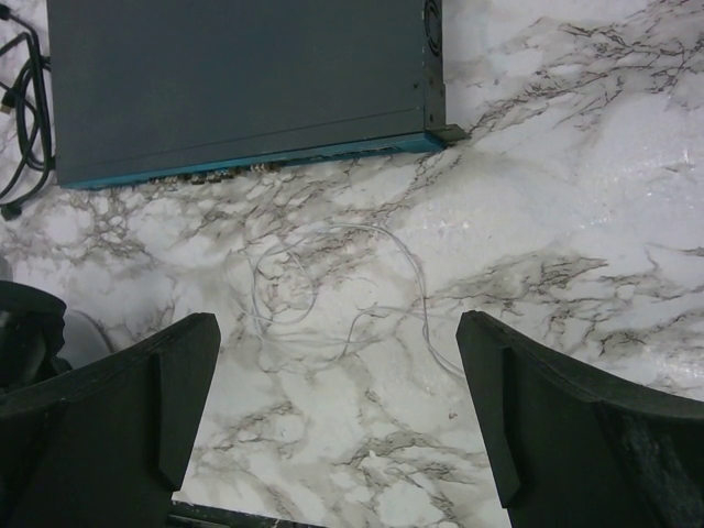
Report the depth value at the surface at (637, 337).
Answer: 26.8 cm
What's the distance to the surface at (558, 78) from the camera position?
Answer: 27.9 cm
Do you think the surface at (127, 99) or the surface at (613, 463) is closer to the camera?
Answer: the surface at (613, 463)
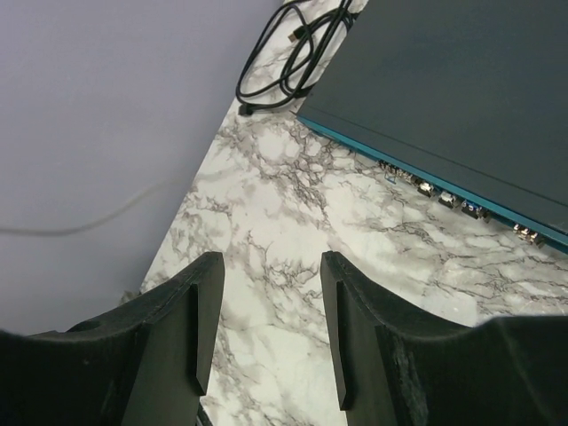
Report the depth value at the surface at (350, 232).
Answer: 37.0 cm
What's the distance to the surface at (374, 351) from the camera position?
Answer: 6.6 cm
Do you think the surface at (334, 114) or the surface at (372, 354) is closer to the camera?
Answer: the surface at (372, 354)
